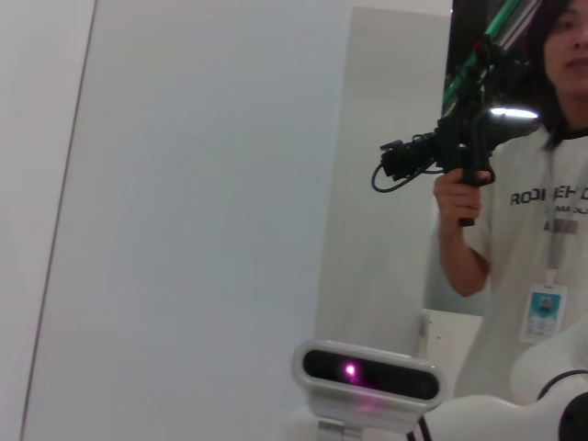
The point at 435,94 farther than the point at 318,17 by?
a. 98.0 cm
b. 69.9 cm
c. 35.5 cm
d. 49.8 cm
=> a.
I'd like the distance from the camera to the point at 49,59.
a. 73.8 cm
b. 114.9 cm
=> a.
Tell me the distance from the viewpoint to the point at 259,303.
a. 30.0 cm
b. 48.4 cm
c. 78.3 cm
d. 126.7 cm
=> c.
Depth to the point at 28,98, please.
a. 69.9 cm
b. 145.0 cm
=> a.
How far away from the viewer does the point at 127,159 sit?
a. 125.3 cm
b. 53.0 cm
c. 81.5 cm
d. 192.7 cm
=> c.
How far into the scene is the point at 164,350, counting from the camera?
a. 77.2 cm
b. 47.6 cm
=> a.
